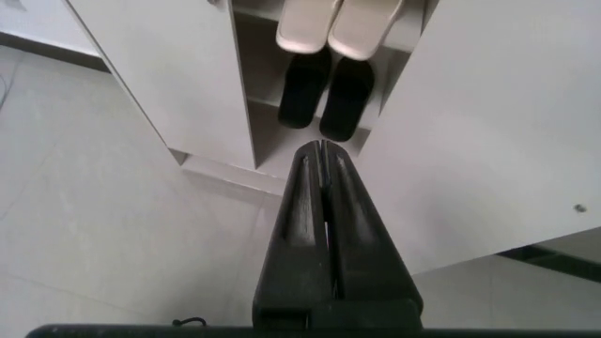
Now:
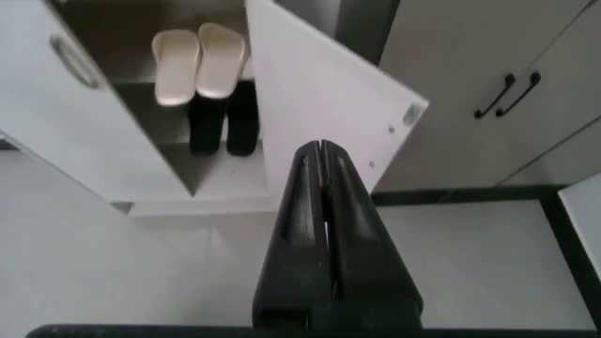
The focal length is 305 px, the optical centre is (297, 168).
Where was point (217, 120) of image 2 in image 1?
[316, 91]
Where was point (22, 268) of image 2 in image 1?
[69, 187]
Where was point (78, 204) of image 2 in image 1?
[138, 139]
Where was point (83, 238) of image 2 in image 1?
[133, 175]
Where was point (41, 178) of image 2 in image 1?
[111, 104]
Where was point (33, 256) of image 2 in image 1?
[82, 179]
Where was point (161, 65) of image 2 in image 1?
[293, 1]
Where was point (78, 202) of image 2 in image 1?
[138, 137]
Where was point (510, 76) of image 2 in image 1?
out of view
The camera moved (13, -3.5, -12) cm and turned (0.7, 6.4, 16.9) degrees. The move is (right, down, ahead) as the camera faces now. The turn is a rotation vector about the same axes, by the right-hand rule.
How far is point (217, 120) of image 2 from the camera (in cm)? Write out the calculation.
Match in image 1: (316, 91)
Lens distortion: small
Without the rotation = (316, 91) rotated by (-0.7, -6.4, -16.9) degrees = (260, 97)
Parallax in x = 260 - 217 = 43 px
Pixels from centre = 260 - 297 = -37 px
Depth = (focal length · move right - pixels from centre · move ahead) / parallax = (305 · 13 - (-37) · (-12)) / 43 = (3965 - 444) / 43 = 3521 / 43 = 81.9 cm
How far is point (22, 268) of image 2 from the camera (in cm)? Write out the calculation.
Match in image 1: (69, 187)
Lens distortion: small
Without the rotation = (69, 187) rotated by (-0.7, -6.4, -16.9) degrees = (29, 270)
Parallax in x = 29 - 22 = 7 px, too small to triangulate
Depth ≈ 97.9 cm
